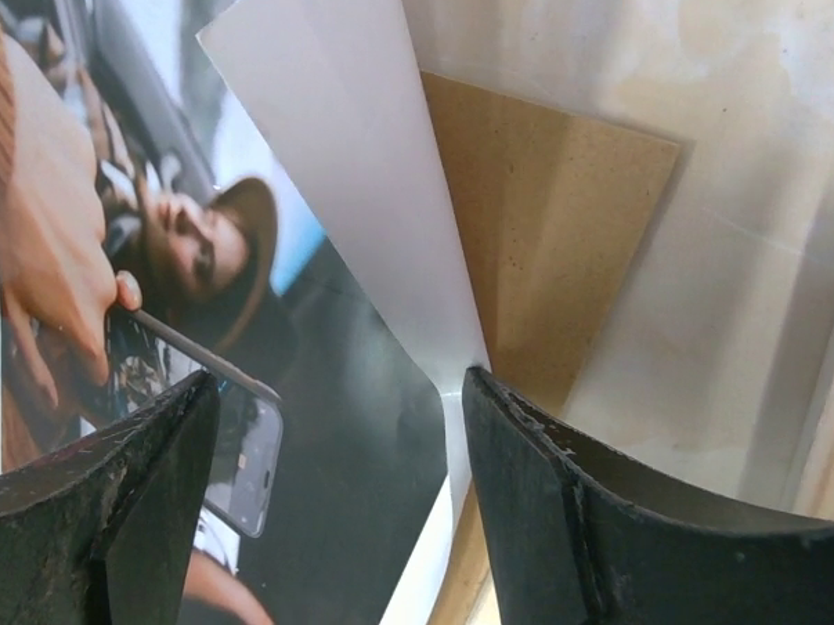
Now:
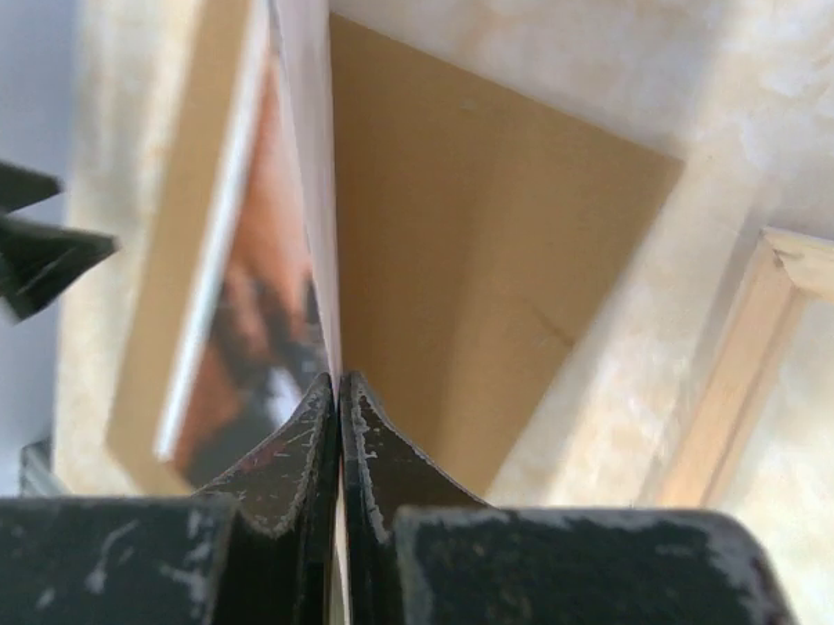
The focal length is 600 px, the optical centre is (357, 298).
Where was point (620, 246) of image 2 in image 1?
[578, 293]
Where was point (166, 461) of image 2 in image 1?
hidden
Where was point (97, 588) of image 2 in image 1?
on the gripper
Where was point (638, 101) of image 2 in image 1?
[568, 24]
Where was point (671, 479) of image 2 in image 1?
out of view
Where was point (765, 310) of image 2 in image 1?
out of view
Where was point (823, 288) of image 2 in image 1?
out of view
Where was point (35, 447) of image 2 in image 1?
out of view
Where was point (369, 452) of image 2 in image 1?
on the gripper
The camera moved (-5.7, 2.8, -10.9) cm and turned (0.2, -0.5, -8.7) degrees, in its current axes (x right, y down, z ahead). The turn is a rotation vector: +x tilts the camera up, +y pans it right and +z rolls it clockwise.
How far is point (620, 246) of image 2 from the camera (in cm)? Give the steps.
In image 1: (578, 293)
Lens distortion: small
With the camera's turn undone = (578, 293) rotated by (-0.2, 0.5, 8.7) degrees = (582, 329)
Shift in y = 329 − 246 = 83 px
Pixels from centre = 329 − 298 = 31 px
Depth = (focal length × move down − pixels from centre × move ahead) ÷ shift = (600 × 2.8 − 31 × (-10.9)) ÷ 83 = (1680 − (-337.9)) ÷ 83 = 2017.9 ÷ 83 = 24.3 cm
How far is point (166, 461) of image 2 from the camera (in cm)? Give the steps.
In image 1: hidden, so can't triangulate
Depth by eye ≈ 47.9 cm
